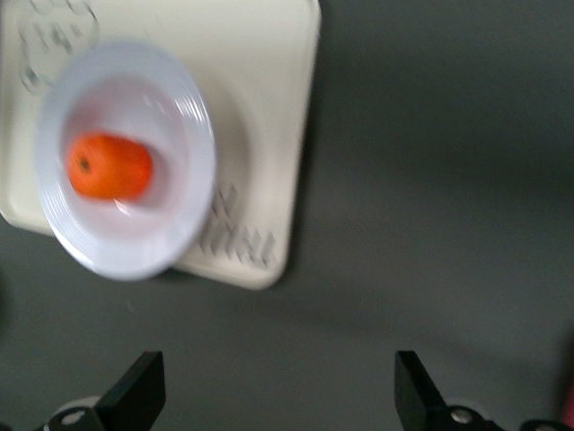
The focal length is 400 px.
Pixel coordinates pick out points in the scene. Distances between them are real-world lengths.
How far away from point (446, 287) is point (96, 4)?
44.5 centimetres

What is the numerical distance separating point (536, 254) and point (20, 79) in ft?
1.841

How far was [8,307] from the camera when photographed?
50.2cm

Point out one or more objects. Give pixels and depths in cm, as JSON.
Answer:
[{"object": "orange", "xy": [109, 166], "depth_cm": 35.7}, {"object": "tray", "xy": [269, 101], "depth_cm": 35.2}, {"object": "plate", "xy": [188, 133], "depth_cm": 36.4}]

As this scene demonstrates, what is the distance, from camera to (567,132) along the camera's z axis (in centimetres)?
27.1

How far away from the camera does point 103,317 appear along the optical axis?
0.444 m

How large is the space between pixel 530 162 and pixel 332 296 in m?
0.185

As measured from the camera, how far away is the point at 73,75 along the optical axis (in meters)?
0.416

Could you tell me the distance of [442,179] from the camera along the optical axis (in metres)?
0.303

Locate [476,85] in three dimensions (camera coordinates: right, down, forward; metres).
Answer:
(0.142, -0.097, 0.291)

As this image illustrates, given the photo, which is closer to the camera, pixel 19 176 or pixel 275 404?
pixel 275 404

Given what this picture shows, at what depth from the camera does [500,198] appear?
289 millimetres

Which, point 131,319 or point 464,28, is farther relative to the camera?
point 131,319

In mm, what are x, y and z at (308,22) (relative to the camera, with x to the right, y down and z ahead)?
(18, -162, 335)

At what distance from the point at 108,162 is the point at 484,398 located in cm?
37.2

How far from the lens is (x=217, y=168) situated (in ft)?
1.235

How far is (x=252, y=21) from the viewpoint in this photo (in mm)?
355

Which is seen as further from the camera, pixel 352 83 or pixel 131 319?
pixel 131 319
